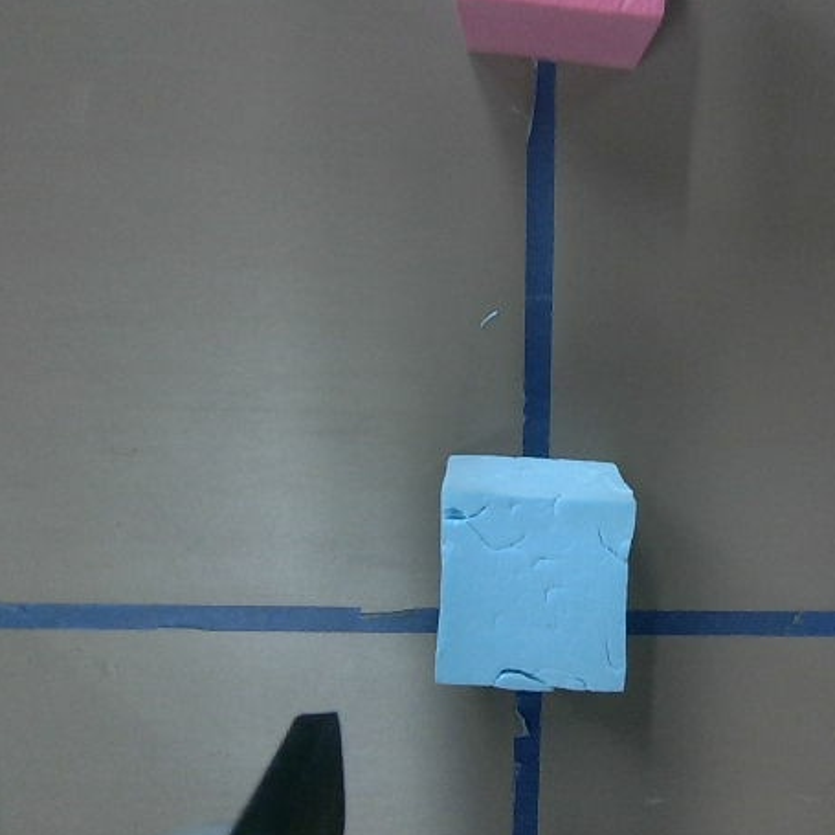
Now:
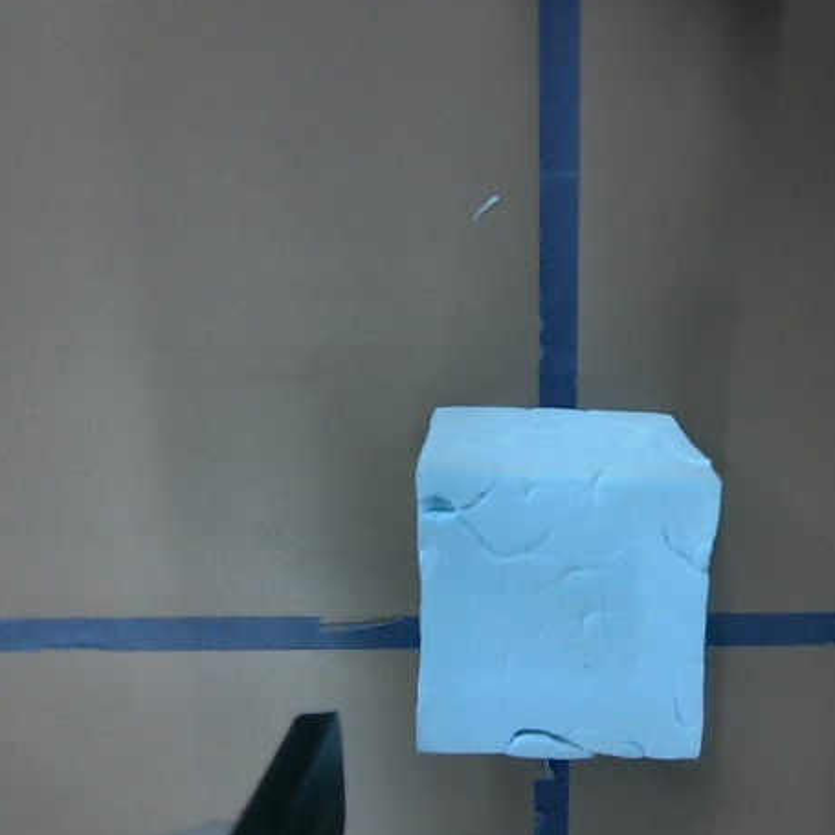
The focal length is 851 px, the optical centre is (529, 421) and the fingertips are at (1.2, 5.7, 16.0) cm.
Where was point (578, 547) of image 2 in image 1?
[544, 544]
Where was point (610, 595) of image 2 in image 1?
[564, 576]
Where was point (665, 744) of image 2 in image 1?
[600, 680]
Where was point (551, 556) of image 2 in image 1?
[526, 550]
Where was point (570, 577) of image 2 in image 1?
[538, 564]
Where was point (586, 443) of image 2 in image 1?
[553, 479]
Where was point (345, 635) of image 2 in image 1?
[379, 622]
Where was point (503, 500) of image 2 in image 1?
[496, 511]
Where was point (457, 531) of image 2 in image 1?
[466, 532]
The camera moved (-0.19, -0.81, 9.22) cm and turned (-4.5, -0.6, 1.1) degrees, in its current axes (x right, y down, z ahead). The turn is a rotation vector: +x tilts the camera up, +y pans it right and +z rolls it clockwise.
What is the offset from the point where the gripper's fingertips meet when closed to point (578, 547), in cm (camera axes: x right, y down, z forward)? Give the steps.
Match in image 1: (544, 544)
Lens distortion: small
With the camera's turn undone = (544, 544) rotated by (4.5, 0.6, -1.1) degrees = (554, 476)
Parallax in y = 476 − 547 = -71 px
Pixels from centre = 476 − 421 = 55 px
Depth = (focal length × move down − pixels from centre × move ahead) / parallax = (851 × (-0.81) − 55 × 9.22) / (-71) = (-689.31 − 507.1) / (-71) = -1196.41 / (-71) = 16.9 cm
Right of the camera = (x − centre x) × depth / focal length = (578 − 529) × 16.9 / 851 = 1.0 cm
Down from the camera = (y − centre y) × depth / focal length = (547 − 421) × 16.9 / 851 = 2.5 cm
From the fingertips = (right, down, depth) − fingertips = (1.0, 2.5, 16.9) − (1.2, 5.7, 16.0) = (-0.2, -3.2, 0.9) cm
Between the fingers? no
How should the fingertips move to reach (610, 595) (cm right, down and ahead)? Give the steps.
Match in image 1: (564, 576)
Lens distortion: small
With the camera's turn undone = (564, 576) rotated by (4.5, 0.6, -1.1) degrees = (575, 507)
Parallax in y = 507 − 595 = -88 px
Pixels from centre = 507 − 421 = 86 px
Depth = (focal length × move down − pixels from centre × move ahead) / parallax = (851 × (-0.81) − 86 × 9.22) / (-88) = (-689.31 − 792.92) / (-88) = -1482.23 / (-88) = 16.8 cm
Right of the camera = (x − centre x) × depth / focal length = (610 − 529) × 16.8 / 851 = 1.6 cm
Down from the camera = (y − centre y) × depth / focal length = (595 − 421) × 16.8 / 851 = 3.4 cm
From the fingertips = (right, down, depth) − fingertips = (1.6, 3.4, 16.8) − (1.2, 5.7, 16.0) = (0.4, -2.3, 0.8) cm
Between the fingers? no
